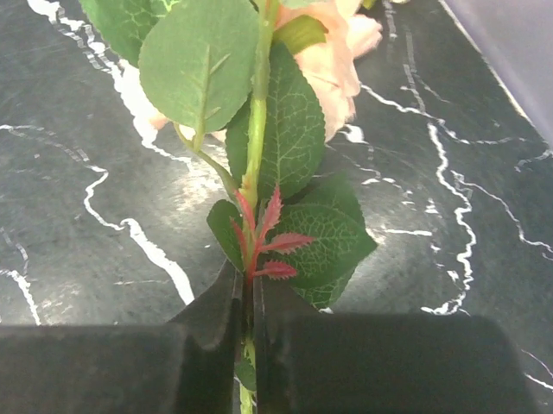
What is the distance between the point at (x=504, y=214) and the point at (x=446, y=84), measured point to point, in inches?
They're about 2.2 inches apart.

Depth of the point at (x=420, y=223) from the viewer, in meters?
Roughly 0.152 meters from the viewpoint.

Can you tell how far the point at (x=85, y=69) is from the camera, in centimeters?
Estimated at 14.5 centimeters.

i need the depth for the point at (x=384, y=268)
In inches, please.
Approximately 6.1 inches.

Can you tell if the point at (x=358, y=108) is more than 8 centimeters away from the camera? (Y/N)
Y

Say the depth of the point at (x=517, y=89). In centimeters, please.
It's roughly 14.1 centimeters from the lens.

